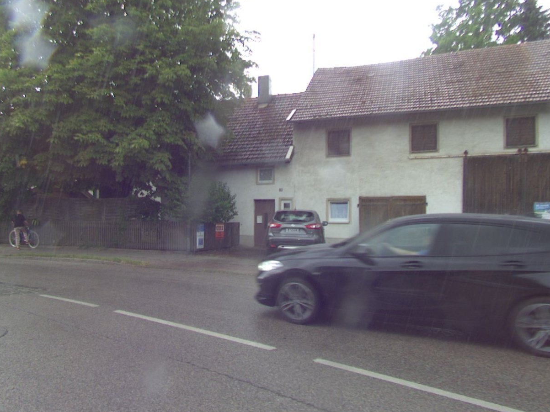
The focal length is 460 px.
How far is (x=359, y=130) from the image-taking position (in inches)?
736

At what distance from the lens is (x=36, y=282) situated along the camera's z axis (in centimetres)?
935

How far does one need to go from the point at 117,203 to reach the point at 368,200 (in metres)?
9.74

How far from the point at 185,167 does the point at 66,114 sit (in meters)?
5.47

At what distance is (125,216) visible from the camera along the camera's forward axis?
16.7 metres

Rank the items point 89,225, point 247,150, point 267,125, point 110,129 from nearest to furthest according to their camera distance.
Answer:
point 110,129, point 89,225, point 247,150, point 267,125

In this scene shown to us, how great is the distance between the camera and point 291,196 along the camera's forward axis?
63.4ft

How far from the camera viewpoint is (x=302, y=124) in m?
19.3

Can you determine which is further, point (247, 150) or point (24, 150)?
point (247, 150)

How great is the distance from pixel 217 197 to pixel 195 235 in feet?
5.07

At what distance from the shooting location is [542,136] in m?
17.0

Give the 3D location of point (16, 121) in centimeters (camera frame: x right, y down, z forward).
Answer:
(-782, -249, 1291)

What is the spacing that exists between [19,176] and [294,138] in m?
10.9

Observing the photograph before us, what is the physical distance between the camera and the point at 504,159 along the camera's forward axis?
17.2 metres

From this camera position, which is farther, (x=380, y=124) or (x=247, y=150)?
(x=247, y=150)

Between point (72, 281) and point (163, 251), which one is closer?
point (72, 281)

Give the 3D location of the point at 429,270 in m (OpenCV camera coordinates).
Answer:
(1.70, 0.70, 5.38)

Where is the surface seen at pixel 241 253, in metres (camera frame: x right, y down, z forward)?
(-1.28, 1.73, 16.99)

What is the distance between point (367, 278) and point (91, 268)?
8832 mm

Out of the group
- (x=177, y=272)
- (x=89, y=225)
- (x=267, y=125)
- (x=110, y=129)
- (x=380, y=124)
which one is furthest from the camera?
(x=267, y=125)

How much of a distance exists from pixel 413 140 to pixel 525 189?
3996 millimetres

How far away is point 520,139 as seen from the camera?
56.7ft

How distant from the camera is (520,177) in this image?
17121 mm
